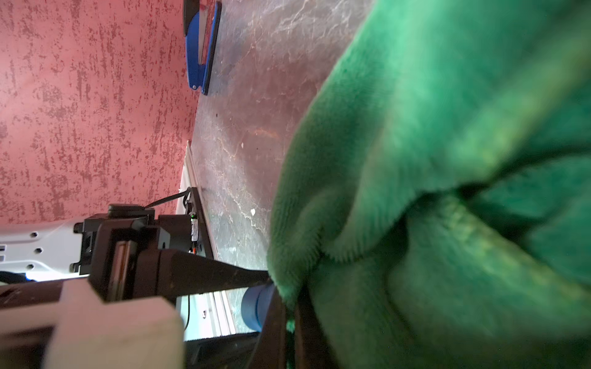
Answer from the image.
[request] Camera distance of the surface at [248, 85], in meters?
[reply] 0.244
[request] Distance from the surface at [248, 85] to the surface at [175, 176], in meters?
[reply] 0.506
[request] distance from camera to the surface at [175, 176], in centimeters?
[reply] 63.6
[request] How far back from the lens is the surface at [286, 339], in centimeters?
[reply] 6.9
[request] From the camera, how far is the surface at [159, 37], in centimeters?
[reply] 46.6
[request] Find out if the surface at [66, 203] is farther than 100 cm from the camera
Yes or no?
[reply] no
